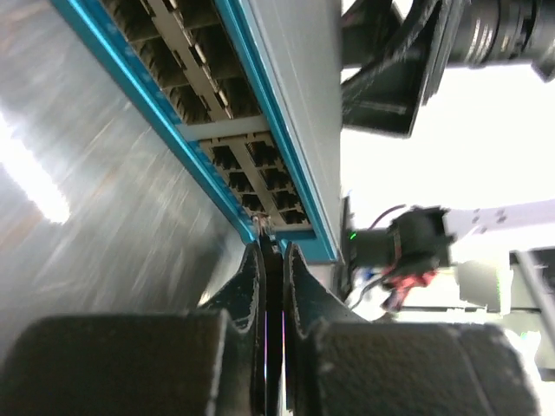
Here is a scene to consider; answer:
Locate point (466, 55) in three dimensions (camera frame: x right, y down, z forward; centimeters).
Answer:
(13.8, -11.6, 25.2)

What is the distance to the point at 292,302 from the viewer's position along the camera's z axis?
3.34 inches

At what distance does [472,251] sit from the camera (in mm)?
452

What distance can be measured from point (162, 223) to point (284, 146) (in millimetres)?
48

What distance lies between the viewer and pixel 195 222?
0.131 m

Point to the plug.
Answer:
(264,229)

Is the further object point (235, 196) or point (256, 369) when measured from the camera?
point (235, 196)

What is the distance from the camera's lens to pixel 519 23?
237 millimetres

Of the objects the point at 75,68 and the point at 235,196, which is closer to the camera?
the point at 75,68

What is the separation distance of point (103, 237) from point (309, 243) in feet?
0.318

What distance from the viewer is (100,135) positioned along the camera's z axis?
0.292 feet

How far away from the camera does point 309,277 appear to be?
0.336 feet

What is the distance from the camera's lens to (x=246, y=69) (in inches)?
3.68

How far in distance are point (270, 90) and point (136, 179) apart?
0.157 ft

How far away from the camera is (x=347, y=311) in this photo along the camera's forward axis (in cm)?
7.8

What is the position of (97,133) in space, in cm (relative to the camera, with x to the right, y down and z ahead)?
(-4.8, -2.0, 8.8)

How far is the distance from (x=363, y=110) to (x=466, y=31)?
0.088 m

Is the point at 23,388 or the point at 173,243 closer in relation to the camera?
the point at 23,388
